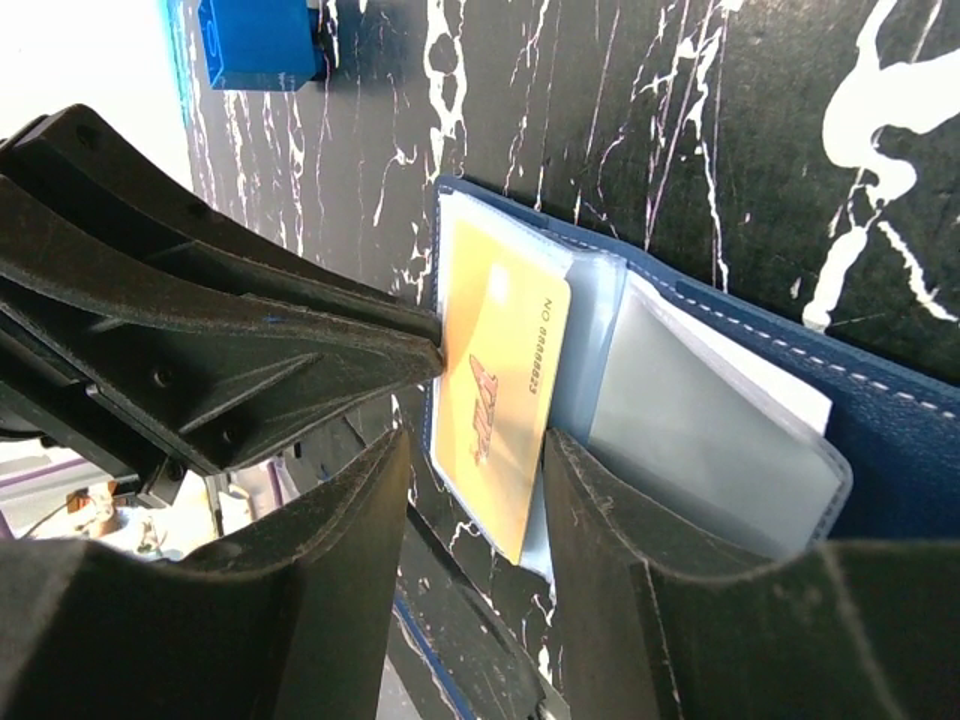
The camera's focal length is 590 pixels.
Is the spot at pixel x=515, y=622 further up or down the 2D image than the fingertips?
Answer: Down
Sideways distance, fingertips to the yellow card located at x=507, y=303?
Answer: Right 0.8 centimeters
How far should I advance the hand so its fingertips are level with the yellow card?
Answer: About 2.6 centimeters
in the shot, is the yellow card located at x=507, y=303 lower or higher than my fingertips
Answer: Higher
